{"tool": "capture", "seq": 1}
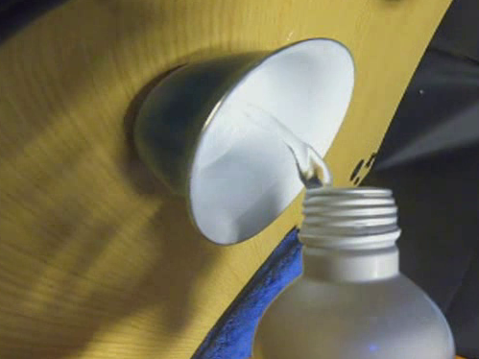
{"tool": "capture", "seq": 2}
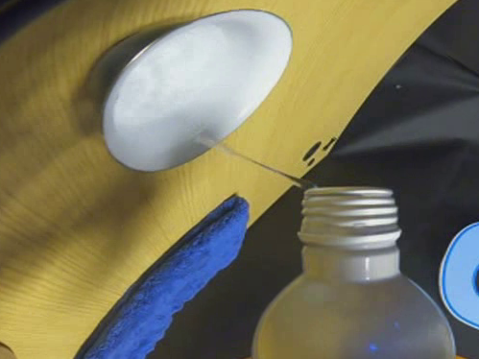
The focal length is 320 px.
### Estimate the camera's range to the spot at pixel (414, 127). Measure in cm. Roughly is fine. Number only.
47

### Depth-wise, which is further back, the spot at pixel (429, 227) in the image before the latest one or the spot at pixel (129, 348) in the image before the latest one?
spot at pixel (429, 227) in the image before the latest one

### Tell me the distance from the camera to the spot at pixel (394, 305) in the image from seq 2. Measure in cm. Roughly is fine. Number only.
7

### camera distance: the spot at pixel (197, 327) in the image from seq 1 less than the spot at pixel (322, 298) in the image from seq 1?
Nope.

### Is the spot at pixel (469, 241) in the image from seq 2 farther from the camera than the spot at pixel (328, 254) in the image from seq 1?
Yep.

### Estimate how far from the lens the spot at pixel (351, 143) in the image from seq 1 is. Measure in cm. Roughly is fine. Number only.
41

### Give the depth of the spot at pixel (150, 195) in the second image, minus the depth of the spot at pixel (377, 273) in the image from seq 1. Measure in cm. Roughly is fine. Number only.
18

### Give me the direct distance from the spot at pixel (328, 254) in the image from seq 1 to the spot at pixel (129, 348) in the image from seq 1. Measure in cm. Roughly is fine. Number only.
18

